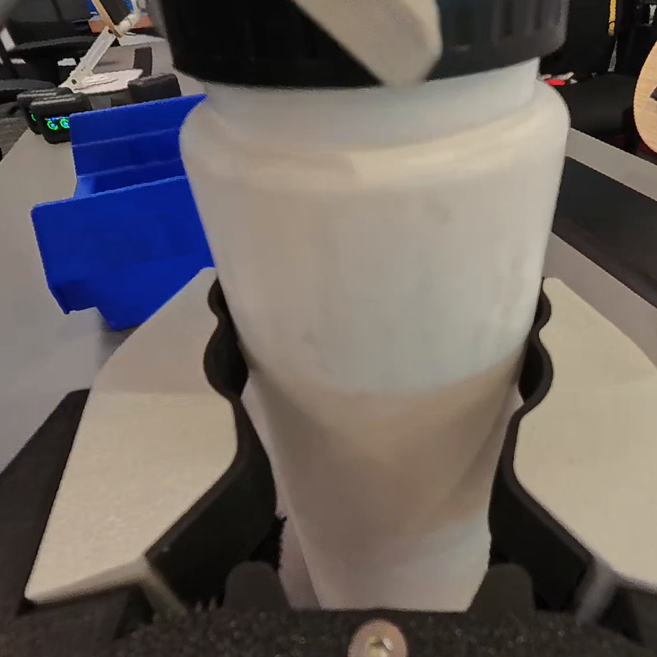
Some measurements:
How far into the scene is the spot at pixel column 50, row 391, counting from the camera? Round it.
0.32m.
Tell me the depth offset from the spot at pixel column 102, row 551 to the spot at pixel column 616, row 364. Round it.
0.02m.
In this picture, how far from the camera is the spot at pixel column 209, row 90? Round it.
0.07m.
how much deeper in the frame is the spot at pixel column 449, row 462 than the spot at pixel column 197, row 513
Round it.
0.04m.
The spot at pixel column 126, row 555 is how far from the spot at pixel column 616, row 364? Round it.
0.09m.
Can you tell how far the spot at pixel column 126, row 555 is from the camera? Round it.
0.07m.
